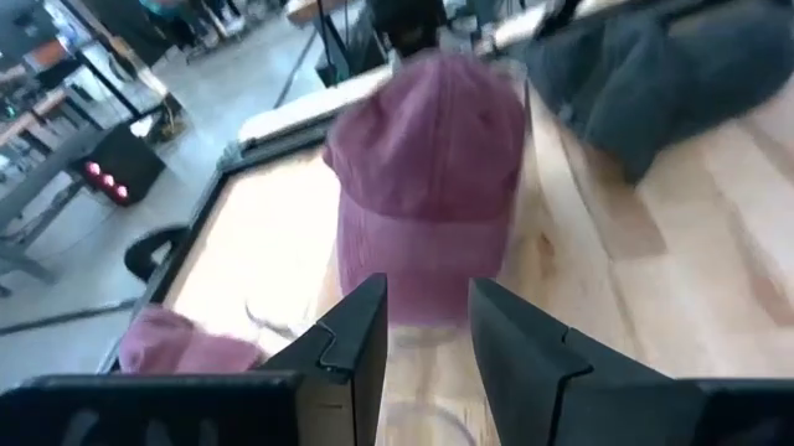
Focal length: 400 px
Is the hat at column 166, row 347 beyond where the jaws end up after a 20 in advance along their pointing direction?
Nope.
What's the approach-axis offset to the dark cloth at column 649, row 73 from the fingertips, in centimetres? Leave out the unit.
25.2
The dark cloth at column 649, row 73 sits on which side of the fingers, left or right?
right
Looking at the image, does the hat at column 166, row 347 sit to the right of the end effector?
Nope.
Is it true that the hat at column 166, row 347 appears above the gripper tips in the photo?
Nope.
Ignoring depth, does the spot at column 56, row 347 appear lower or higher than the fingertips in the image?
Lower.
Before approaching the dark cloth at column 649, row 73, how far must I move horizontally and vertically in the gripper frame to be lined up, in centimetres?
right: 19.3 / up: 6.3
